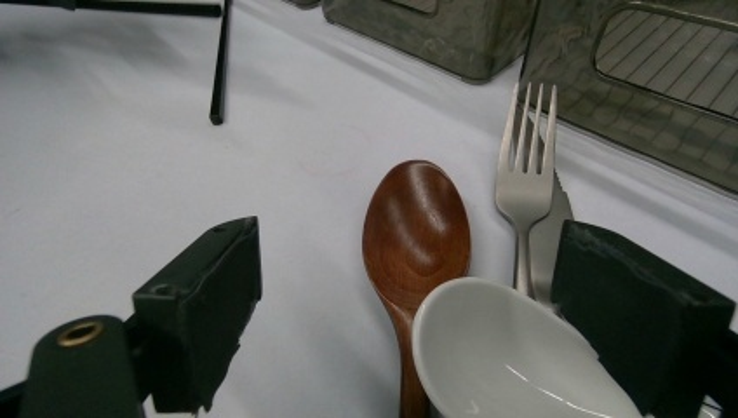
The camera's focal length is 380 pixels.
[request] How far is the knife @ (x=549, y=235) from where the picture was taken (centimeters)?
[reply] Around 14.7 cm.
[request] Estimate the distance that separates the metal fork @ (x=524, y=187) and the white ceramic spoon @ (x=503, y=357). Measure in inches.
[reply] Around 3.1 in.
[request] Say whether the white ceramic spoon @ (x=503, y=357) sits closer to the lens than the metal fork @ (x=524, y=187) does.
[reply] Yes.
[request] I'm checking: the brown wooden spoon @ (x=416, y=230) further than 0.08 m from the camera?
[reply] Yes.
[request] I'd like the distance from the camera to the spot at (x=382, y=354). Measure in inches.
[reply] Around 5.0 in.
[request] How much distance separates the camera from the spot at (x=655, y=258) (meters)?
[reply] Around 0.070 m.
